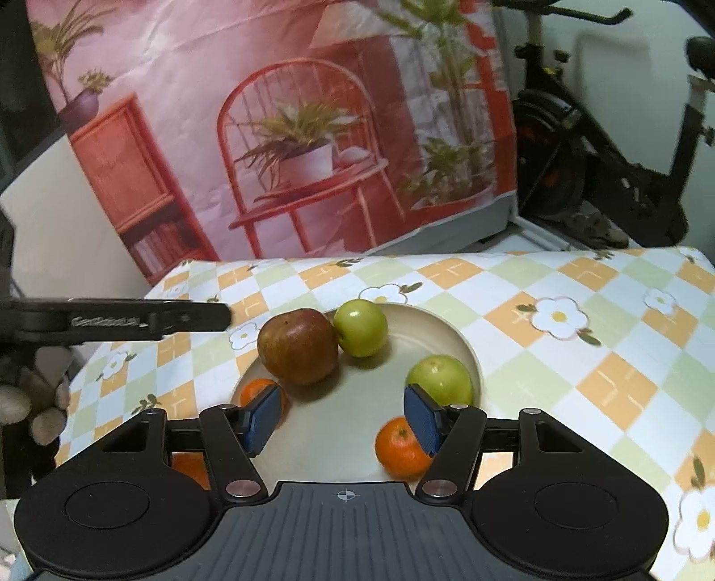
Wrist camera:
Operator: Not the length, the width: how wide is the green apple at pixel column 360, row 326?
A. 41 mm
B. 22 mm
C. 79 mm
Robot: A
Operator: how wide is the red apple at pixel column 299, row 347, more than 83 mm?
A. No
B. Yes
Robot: A
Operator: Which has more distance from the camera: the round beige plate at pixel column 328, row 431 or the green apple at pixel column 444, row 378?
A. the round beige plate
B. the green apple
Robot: A
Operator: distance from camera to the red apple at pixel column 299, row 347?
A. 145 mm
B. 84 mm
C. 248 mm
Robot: C
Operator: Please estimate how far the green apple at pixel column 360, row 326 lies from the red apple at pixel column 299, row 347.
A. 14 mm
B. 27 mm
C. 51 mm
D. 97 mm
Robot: C
